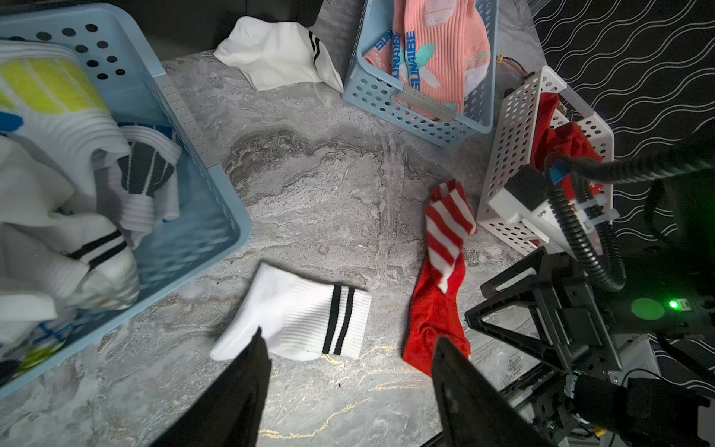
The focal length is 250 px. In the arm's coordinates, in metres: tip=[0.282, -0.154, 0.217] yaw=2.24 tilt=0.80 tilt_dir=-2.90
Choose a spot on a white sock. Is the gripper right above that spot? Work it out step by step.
White sock: pixel (299, 309)
Going straight down, the gripper lands at: (282, 305)
Error right in the image ≈ 0.019 m
Error up in the image ≈ -0.005 m
Image right, in the arm's axes = (cos(yaw), sin(yaw)) = (cos(2.24), sin(2.24)) = (-0.620, 0.784)
Image up, in the arm's axes = (-sin(yaw), cos(yaw)) = (-0.784, -0.620)
Move = error right × image right + error up × image up = 0.019 × (-0.620, 0.784) + (-0.005) × (-0.784, -0.620) = (-0.008, 0.018) m
New position = tip + move = (0.282, -0.154) + (-0.008, 0.018) = (0.274, -0.136) m
Distance to move = √((-0.008)² + 0.018²) = 0.01970 m
Lined up (within 0.02 m)? 0.01970 < 0.02, so yes
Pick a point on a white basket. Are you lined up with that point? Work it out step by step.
White basket: pixel (510, 157)
Going straight down, the gripper lands at: (282, 305)
Error right in the image ≈ 0.340 m
Error up in the image ≈ 0.202 m
Image right, in the arm's axes = (cos(yaw), sin(yaw)) = (cos(2.24), sin(2.24)) = (-0.620, 0.784)
Image up, in the arm's axes = (-sin(yaw), cos(yaw)) = (-0.784, -0.620)
Move = error right × image right + error up × image up = 0.340 × (-0.620, 0.784) + 0.202 × (-0.784, -0.620) = (-0.369, 0.141) m
New position = tip + move = (0.282, -0.154) + (-0.369, 0.141) = (-0.087, -0.013) m
Distance to move = √((-0.369)² + 0.141²) = 0.395 m
Lined up (within 0.02 m)? 0.395 ≥ 0.02, so no
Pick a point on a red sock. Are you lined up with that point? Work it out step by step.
Red sock: pixel (435, 322)
Going straight down, the gripper lands at: (282, 305)
Error right in the image ≈ 0.200 m
Error up in the image ≈ -0.027 m
Image right, in the arm's axes = (cos(yaw), sin(yaw)) = (cos(2.24), sin(2.24)) = (-0.620, 0.784)
Image up, in the arm's axes = (-sin(yaw), cos(yaw)) = (-0.784, -0.620)
Move = error right × image right + error up × image up = 0.200 × (-0.620, 0.784) + (-0.027) × (-0.784, -0.620) = (-0.103, 0.174) m
New position = tip + move = (0.282, -0.154) + (-0.103, 0.174) = (0.179, 0.020) m
Distance to move = √((-0.103)² + 0.174²) = 0.202 m
Lined up (within 0.02 m)? 0.202 ≥ 0.02, so no
